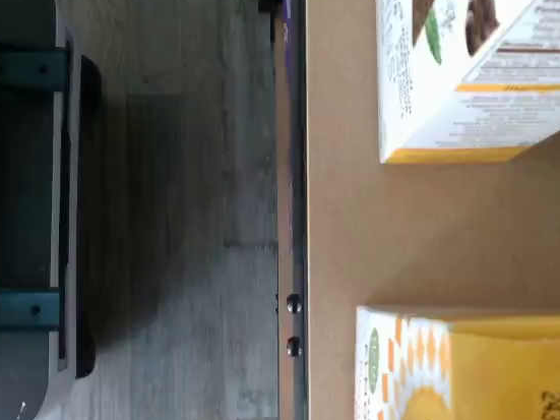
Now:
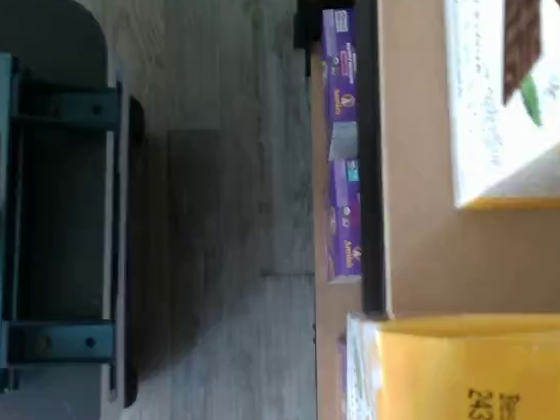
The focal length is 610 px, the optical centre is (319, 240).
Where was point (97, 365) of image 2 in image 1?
[46, 333]
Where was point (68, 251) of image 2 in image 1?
[14, 216]
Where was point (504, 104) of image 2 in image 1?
[413, 43]
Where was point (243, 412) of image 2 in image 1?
[205, 382]
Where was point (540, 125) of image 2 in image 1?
[440, 63]
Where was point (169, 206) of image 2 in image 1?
[128, 174]
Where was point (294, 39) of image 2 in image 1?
[259, 2]
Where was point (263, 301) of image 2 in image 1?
[226, 271]
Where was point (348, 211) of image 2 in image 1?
hidden
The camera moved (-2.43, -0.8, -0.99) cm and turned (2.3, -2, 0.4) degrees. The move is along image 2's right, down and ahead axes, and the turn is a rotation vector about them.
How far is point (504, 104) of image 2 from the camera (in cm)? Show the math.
Match in image 1: (413, 43)
Lens distortion: small
With the camera's turn undone = (413, 43) rotated by (-2.3, 2, -0.4) degrees = (432, 68)
Shift in x = 432 − 504 = -72 px
Pixels from centre = 432 − 319 = 113 px
Depth = (focal length × move right − pixels from centre × move ahead) ÷ shift = (610 × (-2.43) − 113 × (-0.99)) ÷ (-72) = (-1482.3 − (-111.87)) ÷ (-72) = -1370.43 ÷ (-72) = 19.0 cm
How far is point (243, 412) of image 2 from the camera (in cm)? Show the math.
Match in image 1: (205, 382)
Lens distortion: small
With the camera's turn undone = (205, 382) rotated by (-2.3, 2, -0.4) degrees = (227, 408)
Shift in x = 227 − 243 = -16 px
Pixels from centre = 227 − 319 = -92 px
Depth = (focal length × move right − pixels from centre × move ahead) ÷ shift = (610 × (-2.43) − (-92) × (-0.99)) ÷ (-16) = (-1482.3 − 91.08) ÷ (-16) = -1573.38 ÷ (-16) = 98.3 cm
